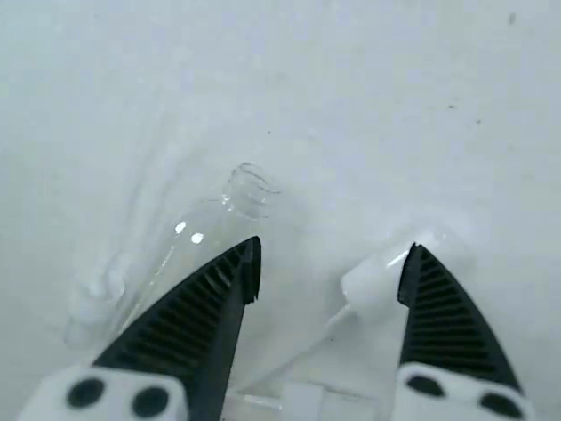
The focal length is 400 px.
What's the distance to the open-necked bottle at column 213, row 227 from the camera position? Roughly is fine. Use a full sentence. Seen from the camera, the open-necked bottle at column 213, row 227 lies at a depth of 18 cm.
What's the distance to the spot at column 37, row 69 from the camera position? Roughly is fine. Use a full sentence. Seen from the camera, the spot at column 37, row 69 lies at a depth of 19 cm.
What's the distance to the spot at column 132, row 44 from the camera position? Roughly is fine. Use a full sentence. Seen from the camera, the spot at column 132, row 44 lies at a depth of 17 cm.
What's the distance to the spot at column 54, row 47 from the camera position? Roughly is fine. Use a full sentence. Seen from the camera, the spot at column 54, row 47 lies at a depth of 19 cm.
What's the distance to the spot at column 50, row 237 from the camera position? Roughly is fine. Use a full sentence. Seen from the camera, the spot at column 50, row 237 lies at a depth of 22 cm.
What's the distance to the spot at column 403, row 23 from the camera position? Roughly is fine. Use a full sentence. Seen from the camera, the spot at column 403, row 23 lies at a depth of 14 cm.
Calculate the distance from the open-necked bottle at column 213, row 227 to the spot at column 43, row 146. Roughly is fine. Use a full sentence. The actual distance between the open-necked bottle at column 213, row 227 and the spot at column 43, row 146 is close to 10 cm.
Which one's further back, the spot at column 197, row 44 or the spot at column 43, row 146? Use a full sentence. Of the pair the spot at column 197, row 44 and the spot at column 43, row 146, the one farther out is the spot at column 43, row 146.
